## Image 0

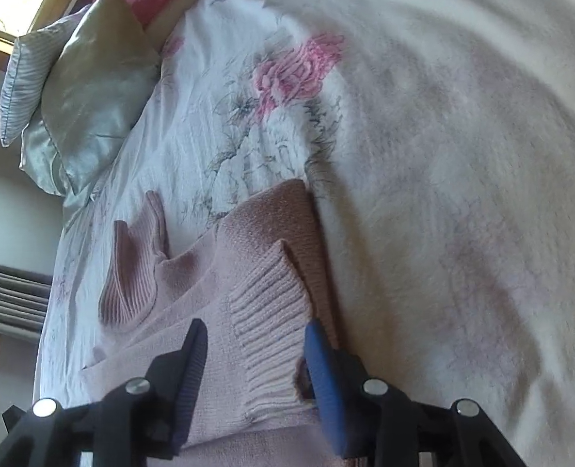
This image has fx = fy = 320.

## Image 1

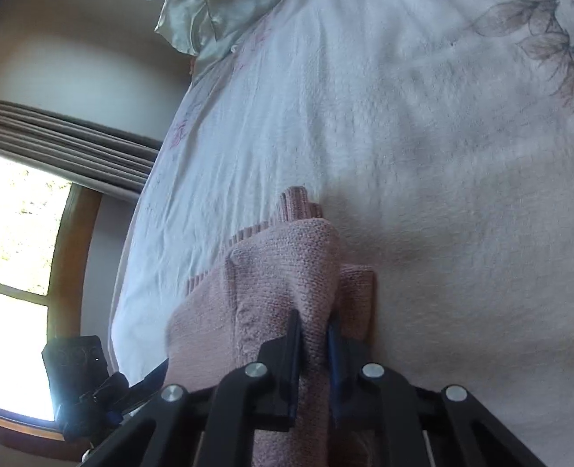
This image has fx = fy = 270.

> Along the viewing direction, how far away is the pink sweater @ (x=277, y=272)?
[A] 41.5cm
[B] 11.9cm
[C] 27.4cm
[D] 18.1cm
[B] 11.9cm
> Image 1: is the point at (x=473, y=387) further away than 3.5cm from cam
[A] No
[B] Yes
[B] Yes
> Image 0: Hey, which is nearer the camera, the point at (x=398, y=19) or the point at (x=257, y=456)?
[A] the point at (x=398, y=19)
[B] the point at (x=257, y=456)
[B] the point at (x=257, y=456)
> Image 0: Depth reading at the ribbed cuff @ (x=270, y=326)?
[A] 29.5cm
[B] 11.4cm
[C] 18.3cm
[C] 18.3cm
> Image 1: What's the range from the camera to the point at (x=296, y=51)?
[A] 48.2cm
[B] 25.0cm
[B] 25.0cm
